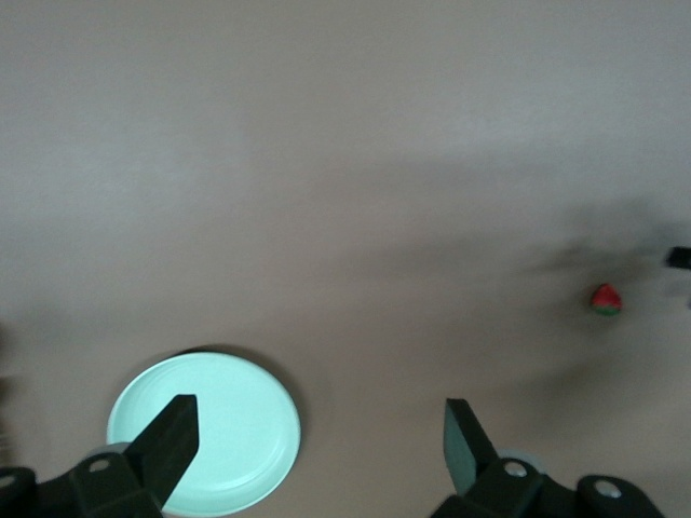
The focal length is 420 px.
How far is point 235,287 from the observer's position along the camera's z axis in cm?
44.2

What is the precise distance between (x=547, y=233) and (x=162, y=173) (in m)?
0.42

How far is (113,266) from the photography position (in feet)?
1.38

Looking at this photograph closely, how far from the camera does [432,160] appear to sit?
1.440ft

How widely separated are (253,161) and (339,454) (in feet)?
1.16

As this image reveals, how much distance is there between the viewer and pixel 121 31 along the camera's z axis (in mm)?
377

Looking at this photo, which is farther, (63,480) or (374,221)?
(374,221)

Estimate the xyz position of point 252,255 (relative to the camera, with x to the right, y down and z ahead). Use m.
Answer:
(-0.101, -0.009, 0.437)

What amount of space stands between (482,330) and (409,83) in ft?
0.94

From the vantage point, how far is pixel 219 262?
1.424 ft

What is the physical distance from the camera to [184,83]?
0.39 metres

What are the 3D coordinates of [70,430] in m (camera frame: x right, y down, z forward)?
(-0.304, 0.182, 0.454)

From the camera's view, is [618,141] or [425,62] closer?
[425,62]

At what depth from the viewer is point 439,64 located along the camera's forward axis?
0.42 meters

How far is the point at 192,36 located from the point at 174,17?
0.070 feet

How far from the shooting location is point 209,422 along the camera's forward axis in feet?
1.53

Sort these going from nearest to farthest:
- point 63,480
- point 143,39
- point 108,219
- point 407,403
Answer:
point 63,480
point 143,39
point 108,219
point 407,403

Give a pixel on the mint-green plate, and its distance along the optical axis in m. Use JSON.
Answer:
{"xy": [206, 433], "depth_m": 0.468}
